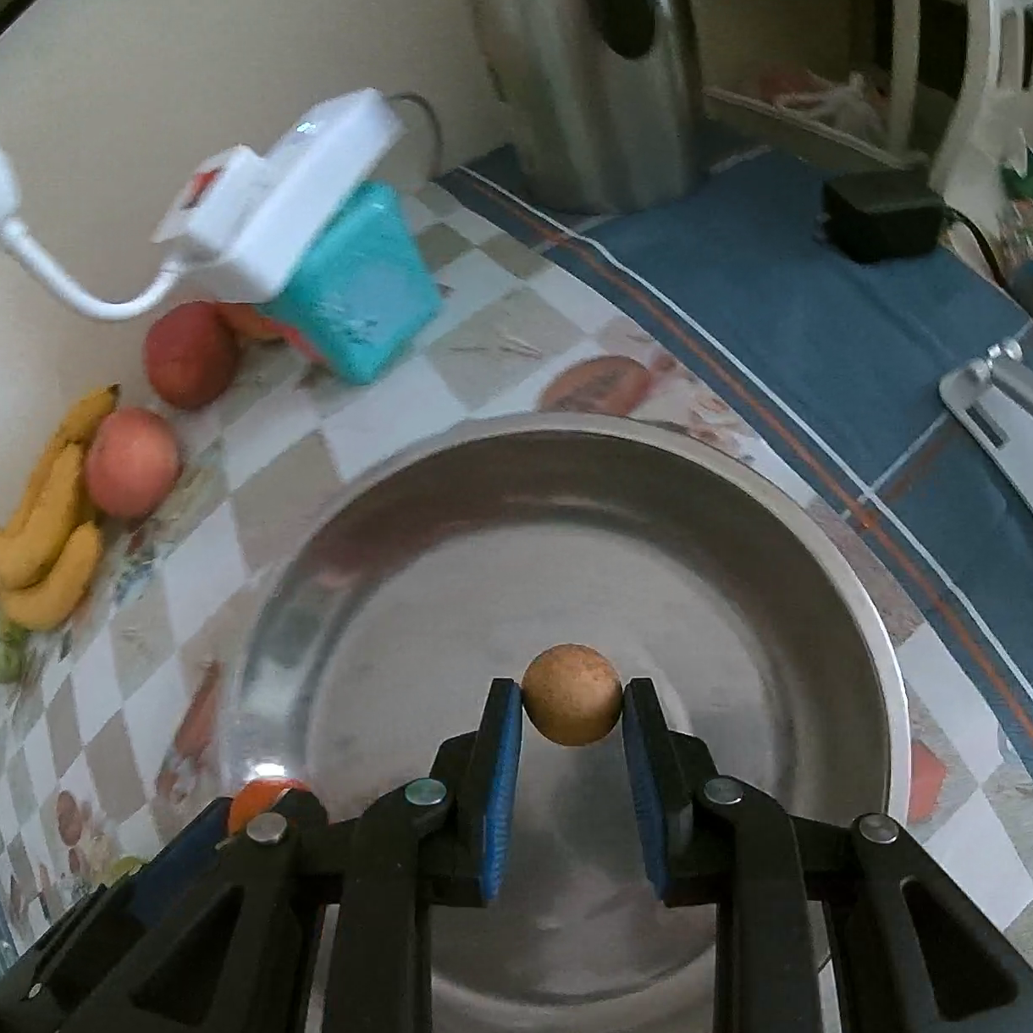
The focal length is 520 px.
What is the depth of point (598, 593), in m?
0.170
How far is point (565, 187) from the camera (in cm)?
26.0
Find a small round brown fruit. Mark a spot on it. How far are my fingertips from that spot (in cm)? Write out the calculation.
Where the fingertips would meet: pixel (570, 704), depth ≈ 12.9 cm
Small round brown fruit: pixel (573, 695), depth ≈ 11.9 cm
Forward = object depth - fingertip depth = 11.9 - 12.9 = -1.0 cm
Right of the fingertips ≈ 0.1 cm
Down from the fingertips ≈ -0.5 cm
Straight-line distance = √(forward² + right² + down²) = √((-1.0)² + 0.1² + (-0.5)²) = 1.1 cm
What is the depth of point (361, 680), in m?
0.181
